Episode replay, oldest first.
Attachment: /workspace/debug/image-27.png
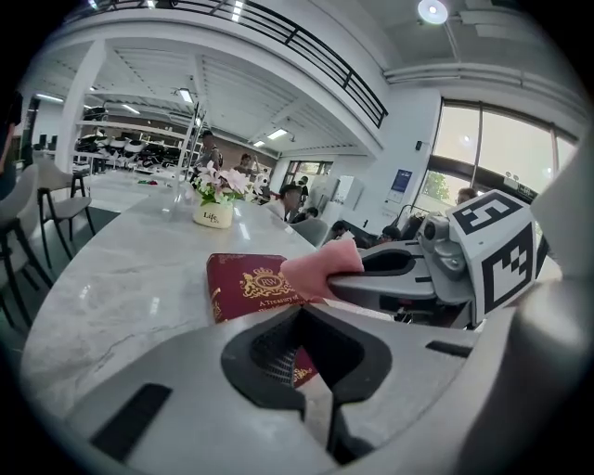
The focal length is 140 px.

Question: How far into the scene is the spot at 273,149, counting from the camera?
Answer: It's 5.073 meters away.

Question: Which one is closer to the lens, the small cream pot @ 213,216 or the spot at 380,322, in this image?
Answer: The spot at 380,322 sits closer.

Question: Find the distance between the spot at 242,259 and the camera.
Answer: 0.244 meters from the camera.

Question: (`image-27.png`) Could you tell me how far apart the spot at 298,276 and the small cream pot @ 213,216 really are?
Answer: approx 0.358 meters

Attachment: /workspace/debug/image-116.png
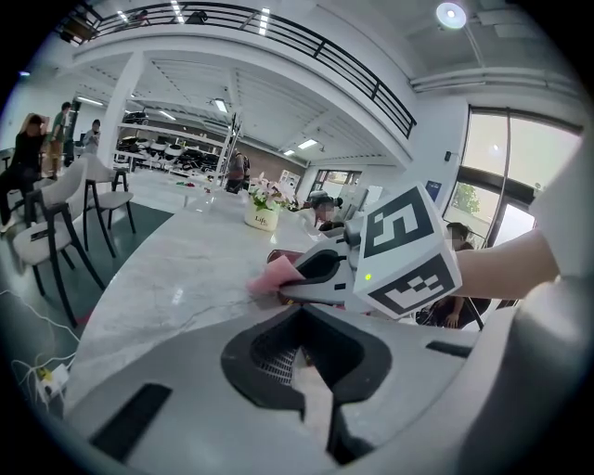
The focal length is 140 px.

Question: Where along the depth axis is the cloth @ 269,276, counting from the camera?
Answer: Estimated at 0.173 meters.

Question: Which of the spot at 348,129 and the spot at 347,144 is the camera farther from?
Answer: Farther: the spot at 347,144

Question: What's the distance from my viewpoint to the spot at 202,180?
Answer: 2.043 meters, roughly.

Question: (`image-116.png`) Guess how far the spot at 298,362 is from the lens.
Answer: It's about 0.141 meters away.

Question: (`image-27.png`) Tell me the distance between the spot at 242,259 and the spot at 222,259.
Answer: Looks like 0.037 meters.

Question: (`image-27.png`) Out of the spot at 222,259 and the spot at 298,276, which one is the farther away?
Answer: That would be the spot at 222,259.

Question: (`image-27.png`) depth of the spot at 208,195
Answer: I'd say 0.351 meters.

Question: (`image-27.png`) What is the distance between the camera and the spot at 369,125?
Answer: 2.216 meters from the camera.

